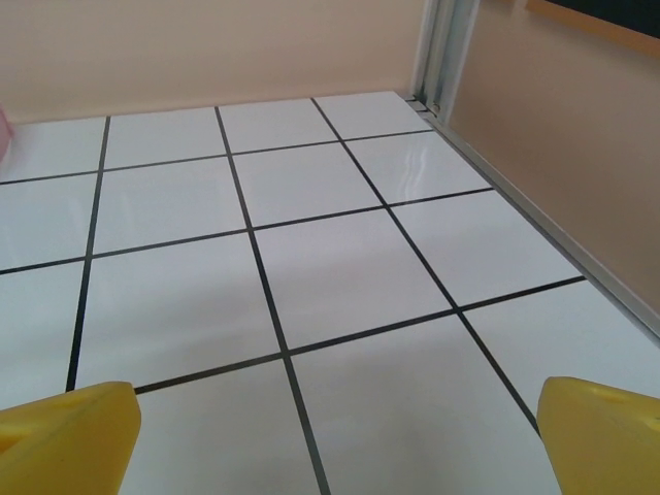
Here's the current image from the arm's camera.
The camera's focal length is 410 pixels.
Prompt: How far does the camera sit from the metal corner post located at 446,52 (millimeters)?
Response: It's 459 millimeters away.

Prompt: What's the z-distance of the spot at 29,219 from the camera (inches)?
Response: That's 10.7 inches.

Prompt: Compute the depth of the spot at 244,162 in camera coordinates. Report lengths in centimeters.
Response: I'd estimate 33.6 centimeters.

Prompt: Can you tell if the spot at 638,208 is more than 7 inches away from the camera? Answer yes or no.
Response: yes

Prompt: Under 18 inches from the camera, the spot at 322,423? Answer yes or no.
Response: yes

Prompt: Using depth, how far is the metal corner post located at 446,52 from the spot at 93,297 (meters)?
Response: Around 0.433 meters.

